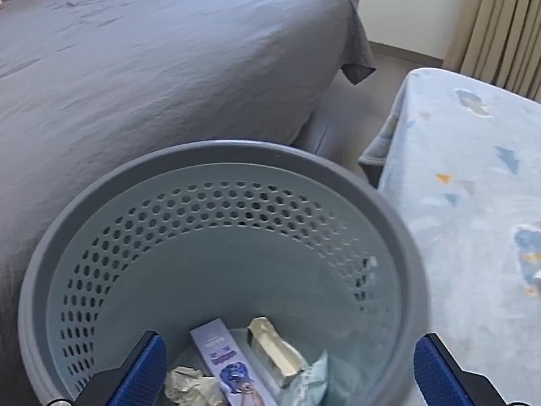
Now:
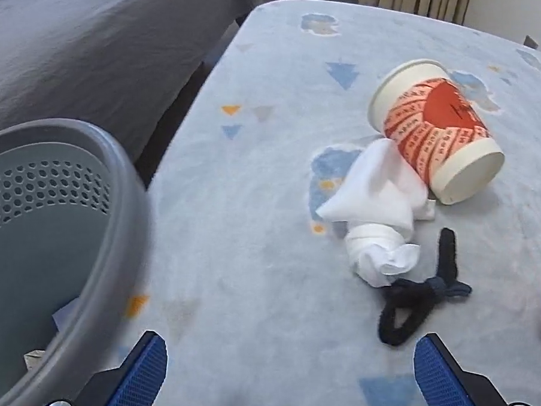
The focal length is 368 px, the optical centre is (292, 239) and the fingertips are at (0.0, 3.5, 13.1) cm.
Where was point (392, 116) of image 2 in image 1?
out of view
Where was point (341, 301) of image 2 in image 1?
out of view
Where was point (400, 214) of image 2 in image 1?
out of view
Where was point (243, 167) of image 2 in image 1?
[471, 234]
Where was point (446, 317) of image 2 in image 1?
out of view
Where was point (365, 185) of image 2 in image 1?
out of view
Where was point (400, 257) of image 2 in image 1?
out of view
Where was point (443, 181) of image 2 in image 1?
out of view
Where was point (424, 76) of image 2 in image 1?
out of view
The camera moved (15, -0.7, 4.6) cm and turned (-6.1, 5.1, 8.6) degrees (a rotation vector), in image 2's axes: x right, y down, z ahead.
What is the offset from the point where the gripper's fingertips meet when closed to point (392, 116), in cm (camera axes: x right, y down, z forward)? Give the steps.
Match in image 1: out of view, so can't triangulate
Depth ~ 22.3 cm
Right of the camera ~ 6.5 cm
Down from the camera ~ -8.0 cm
Offset = (right, down, depth) - fingertips = (6.5, -8.0, 22.3) - (0.0, 3.5, 13.1) = (6.5, -11.5, 9.2) cm
If I closed now, would that point be between the fingertips? no
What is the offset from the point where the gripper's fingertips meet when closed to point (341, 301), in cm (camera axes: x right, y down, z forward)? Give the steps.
Match in image 1: out of view, so can't triangulate
Depth ~ 18.4 cm
Right of the camera = (x - centre x) * depth / focal length = (341 - 292) * 18.4 / 368 = 2.4 cm
Down from the camera = (y - centre y) * depth / focal length = (301 - 239) * 18.4 / 368 = 3.1 cm
Offset = (right, down, depth) - fingertips = (2.4, 3.1, 18.4) - (0.0, 3.5, 13.1) = (2.4, -0.4, 5.3) cm
If I closed now, would that point be between the fingertips? no
